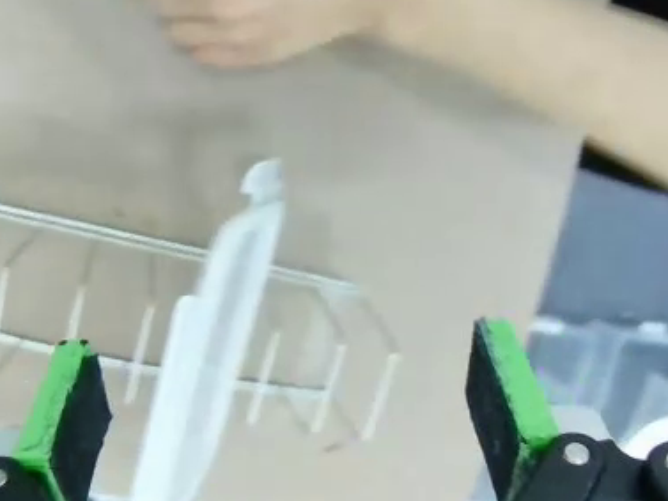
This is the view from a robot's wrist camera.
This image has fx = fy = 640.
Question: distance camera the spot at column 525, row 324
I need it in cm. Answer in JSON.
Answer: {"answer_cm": 51.7}

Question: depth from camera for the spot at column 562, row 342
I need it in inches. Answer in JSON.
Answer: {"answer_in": 59.1}

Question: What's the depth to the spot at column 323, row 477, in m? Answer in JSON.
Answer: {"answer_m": 0.499}

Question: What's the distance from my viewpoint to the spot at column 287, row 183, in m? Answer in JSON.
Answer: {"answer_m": 0.436}

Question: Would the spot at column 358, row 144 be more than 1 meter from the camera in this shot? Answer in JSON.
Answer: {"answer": false}

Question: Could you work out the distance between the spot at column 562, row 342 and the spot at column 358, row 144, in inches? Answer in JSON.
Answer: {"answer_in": 48.3}

